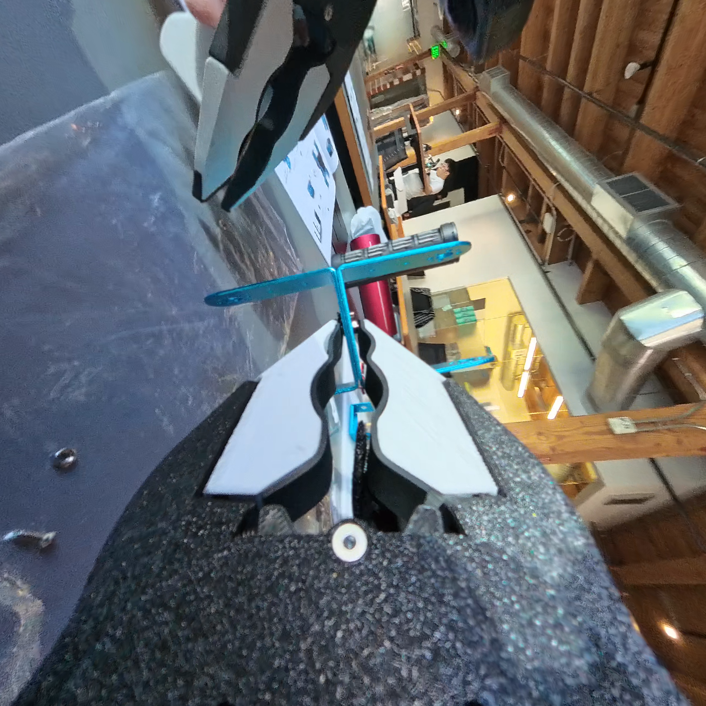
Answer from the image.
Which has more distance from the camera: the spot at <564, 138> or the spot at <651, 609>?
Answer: the spot at <651, 609>
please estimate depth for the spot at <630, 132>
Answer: 3.36 meters
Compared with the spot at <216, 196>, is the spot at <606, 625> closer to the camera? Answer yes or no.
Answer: yes
